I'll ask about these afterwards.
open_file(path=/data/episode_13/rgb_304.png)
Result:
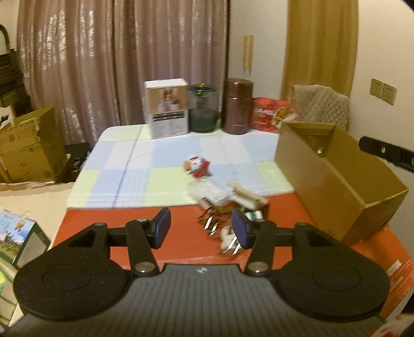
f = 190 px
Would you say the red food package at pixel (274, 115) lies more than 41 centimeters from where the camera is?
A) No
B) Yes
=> B
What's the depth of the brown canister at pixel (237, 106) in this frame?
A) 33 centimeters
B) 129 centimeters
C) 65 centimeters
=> C
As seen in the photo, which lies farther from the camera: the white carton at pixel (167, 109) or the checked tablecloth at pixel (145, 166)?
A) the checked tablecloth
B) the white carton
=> B
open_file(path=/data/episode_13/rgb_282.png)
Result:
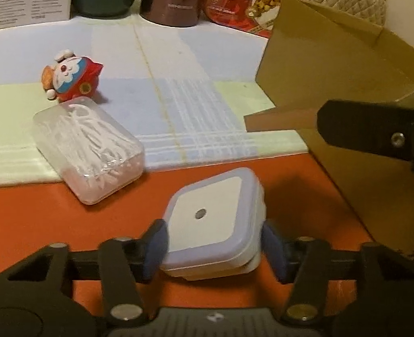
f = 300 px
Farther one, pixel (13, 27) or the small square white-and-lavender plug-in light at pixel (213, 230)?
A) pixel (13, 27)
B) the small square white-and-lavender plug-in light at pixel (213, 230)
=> A
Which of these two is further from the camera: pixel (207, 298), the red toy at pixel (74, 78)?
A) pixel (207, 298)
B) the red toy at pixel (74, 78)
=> B
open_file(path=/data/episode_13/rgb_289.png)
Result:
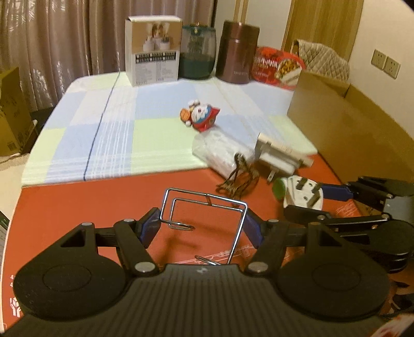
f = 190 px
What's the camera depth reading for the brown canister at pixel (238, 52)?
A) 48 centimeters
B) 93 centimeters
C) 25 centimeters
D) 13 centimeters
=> A
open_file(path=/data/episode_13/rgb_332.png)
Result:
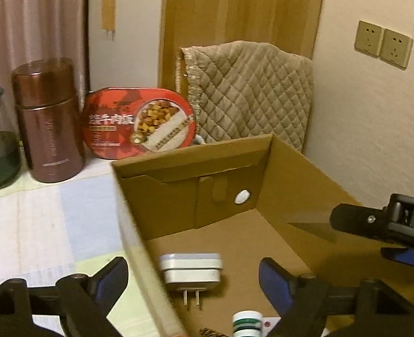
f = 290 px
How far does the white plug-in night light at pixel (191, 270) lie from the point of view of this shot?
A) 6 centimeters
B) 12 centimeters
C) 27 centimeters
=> C
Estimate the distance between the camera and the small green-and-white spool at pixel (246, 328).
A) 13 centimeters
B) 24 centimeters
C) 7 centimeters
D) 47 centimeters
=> B
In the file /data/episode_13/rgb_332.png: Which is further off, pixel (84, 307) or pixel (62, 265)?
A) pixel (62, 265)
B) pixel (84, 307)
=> A
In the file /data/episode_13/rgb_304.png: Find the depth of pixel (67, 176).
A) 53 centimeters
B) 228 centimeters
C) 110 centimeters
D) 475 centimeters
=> C
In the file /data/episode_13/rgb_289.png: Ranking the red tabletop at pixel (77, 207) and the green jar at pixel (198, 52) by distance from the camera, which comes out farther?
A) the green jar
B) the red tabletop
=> A
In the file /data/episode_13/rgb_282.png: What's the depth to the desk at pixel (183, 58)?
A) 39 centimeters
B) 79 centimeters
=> A
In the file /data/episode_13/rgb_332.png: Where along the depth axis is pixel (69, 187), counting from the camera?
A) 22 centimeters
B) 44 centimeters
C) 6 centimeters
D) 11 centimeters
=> B
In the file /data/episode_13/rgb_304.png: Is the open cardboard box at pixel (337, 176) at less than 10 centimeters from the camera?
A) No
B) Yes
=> A
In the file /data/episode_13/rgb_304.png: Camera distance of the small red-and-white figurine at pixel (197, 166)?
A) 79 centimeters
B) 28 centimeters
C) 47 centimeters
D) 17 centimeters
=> C
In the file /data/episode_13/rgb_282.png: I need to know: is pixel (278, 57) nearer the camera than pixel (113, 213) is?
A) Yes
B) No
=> B
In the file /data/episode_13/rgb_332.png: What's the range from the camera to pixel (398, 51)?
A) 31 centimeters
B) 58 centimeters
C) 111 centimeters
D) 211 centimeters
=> B
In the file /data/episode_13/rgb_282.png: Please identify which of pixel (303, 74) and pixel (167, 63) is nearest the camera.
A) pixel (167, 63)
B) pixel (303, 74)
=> B
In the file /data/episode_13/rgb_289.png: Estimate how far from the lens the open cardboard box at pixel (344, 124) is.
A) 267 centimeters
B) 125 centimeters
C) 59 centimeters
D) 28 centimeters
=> D
